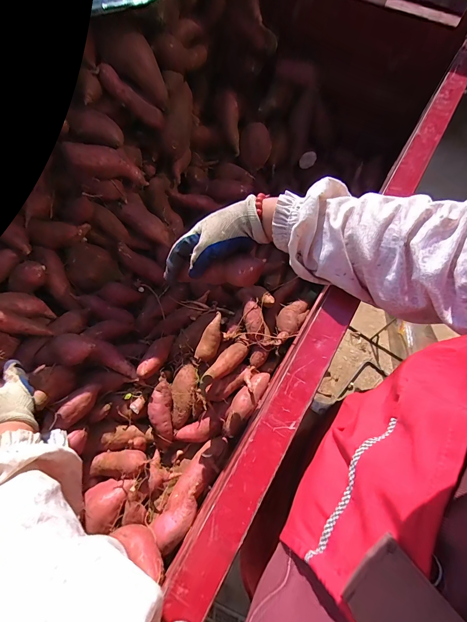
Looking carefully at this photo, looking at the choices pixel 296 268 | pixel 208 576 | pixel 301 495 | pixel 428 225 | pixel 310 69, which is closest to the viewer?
pixel 301 495

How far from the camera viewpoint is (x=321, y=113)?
82.3 centimetres

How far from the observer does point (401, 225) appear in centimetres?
30.3

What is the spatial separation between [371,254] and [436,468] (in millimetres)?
215

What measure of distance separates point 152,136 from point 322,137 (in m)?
0.498

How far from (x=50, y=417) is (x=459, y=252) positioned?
0.629 metres

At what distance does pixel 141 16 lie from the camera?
1.838 ft

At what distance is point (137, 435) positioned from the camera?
0.586 metres

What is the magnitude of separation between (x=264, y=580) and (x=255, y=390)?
0.396 m

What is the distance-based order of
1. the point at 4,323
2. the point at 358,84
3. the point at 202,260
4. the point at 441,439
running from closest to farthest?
the point at 441,439 < the point at 202,260 < the point at 4,323 < the point at 358,84

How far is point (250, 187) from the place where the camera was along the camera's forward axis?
0.755 metres

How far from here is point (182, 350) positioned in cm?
64.4

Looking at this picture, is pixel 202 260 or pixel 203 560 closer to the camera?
pixel 203 560

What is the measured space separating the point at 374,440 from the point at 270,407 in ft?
0.417

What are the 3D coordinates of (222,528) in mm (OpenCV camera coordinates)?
(-10, 193, 270)

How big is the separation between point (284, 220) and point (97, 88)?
1.633 ft

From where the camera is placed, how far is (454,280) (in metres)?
0.291

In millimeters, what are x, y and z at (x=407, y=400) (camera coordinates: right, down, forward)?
(111, 57, 194)

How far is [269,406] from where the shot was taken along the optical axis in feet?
1.012

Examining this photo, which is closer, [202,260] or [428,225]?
[428,225]

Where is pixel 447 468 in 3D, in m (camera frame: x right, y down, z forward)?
(0.102, 0.075, 0.144)

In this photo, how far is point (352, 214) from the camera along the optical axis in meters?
0.319
